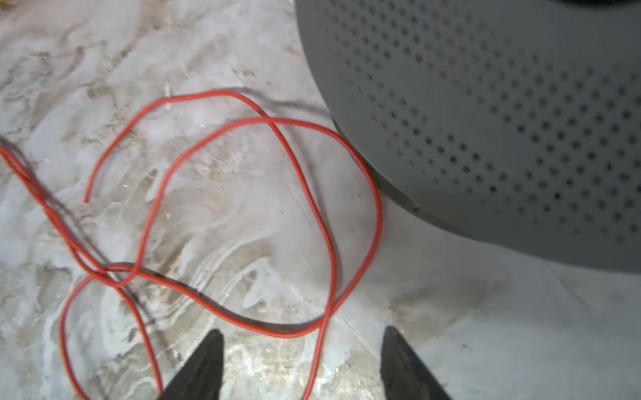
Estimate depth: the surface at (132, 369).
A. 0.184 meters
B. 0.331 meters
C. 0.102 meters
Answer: A. 0.184 meters
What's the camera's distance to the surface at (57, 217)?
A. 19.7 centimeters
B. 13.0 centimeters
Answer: A. 19.7 centimeters
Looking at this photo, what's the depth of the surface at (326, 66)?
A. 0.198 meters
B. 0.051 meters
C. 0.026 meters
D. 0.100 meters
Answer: D. 0.100 meters
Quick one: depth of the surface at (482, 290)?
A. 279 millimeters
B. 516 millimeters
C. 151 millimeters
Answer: C. 151 millimeters
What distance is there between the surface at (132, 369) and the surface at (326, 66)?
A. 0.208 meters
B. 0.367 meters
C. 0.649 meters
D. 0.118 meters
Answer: A. 0.208 meters
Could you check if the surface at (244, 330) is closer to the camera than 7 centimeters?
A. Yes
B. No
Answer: B. No
